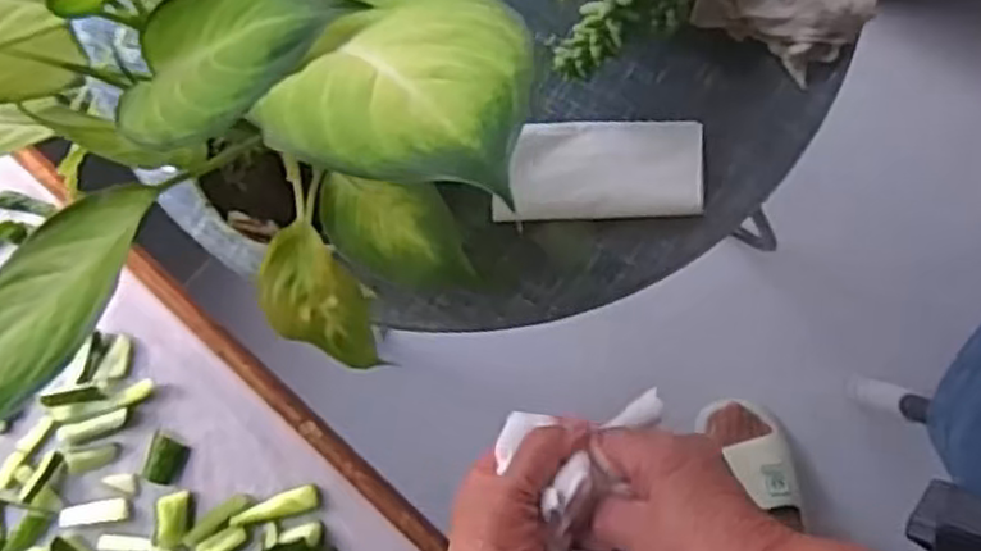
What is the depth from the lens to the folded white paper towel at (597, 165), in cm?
62.0
